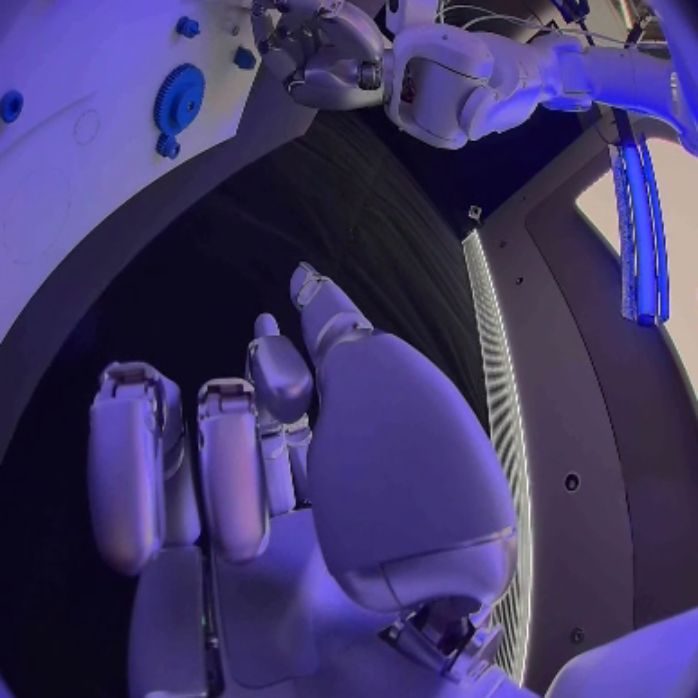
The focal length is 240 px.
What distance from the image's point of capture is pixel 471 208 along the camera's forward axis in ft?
8.74

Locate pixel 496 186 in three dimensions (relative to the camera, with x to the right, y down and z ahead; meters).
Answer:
(1.808, -1.590, 2.431)

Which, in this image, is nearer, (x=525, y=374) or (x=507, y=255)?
(x=525, y=374)

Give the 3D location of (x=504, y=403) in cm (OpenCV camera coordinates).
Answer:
(103.9, 27.7, 142.6)

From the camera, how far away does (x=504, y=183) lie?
93.79 inches

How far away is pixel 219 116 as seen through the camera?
0.24m

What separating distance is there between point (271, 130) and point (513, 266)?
2.34 meters

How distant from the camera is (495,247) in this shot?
232.5cm

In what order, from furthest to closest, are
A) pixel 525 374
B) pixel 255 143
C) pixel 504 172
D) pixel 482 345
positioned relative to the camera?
pixel 504 172, pixel 482 345, pixel 525 374, pixel 255 143

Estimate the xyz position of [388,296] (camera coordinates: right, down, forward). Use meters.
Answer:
(0.163, -0.172, 0.983)

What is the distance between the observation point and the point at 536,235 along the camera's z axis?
186.8 cm

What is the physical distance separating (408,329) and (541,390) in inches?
42.17

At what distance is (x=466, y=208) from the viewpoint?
8.807ft

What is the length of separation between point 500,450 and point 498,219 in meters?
2.28

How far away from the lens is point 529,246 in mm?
1902

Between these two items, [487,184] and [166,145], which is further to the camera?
[487,184]

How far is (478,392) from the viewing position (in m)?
1.42

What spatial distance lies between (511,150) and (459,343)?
7.537 ft

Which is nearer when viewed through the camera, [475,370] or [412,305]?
[412,305]

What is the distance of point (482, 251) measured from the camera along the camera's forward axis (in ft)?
8.15

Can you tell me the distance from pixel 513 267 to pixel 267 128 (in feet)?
7.67

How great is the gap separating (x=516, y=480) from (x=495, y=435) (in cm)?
28.8

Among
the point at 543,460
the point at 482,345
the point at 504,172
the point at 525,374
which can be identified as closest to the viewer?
the point at 543,460
